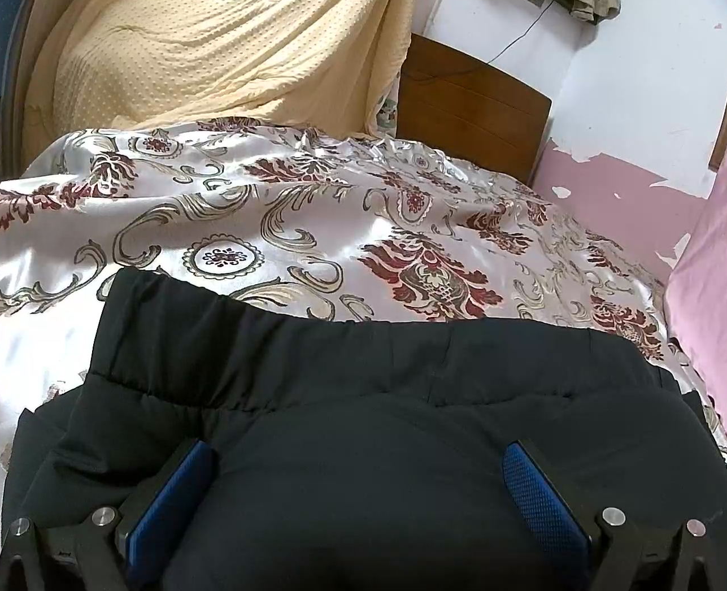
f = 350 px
1. What depth would a depth sensor at the camera report for the spot at pixel x=297, y=257 (inches)? Use a full sentence.
Relative to the camera, the spot at pixel x=297, y=257 sits at a depth of 11.4 in.
2. does the camera sit more than 9 in from the spot at pixel x=438, y=281
Yes
3. The spot at pixel x=525, y=522 or the spot at pixel x=480, y=152, which one's closer? Use a full sentence.
Out of the spot at pixel x=480, y=152 and the spot at pixel x=525, y=522, closest to the camera is the spot at pixel x=525, y=522.
4. camera to the spot at pixel x=538, y=555 distance pls
In inches, please. Use a full sentence.
From the viewpoint of this photo, the spot at pixel x=538, y=555 is 2.6 in away.
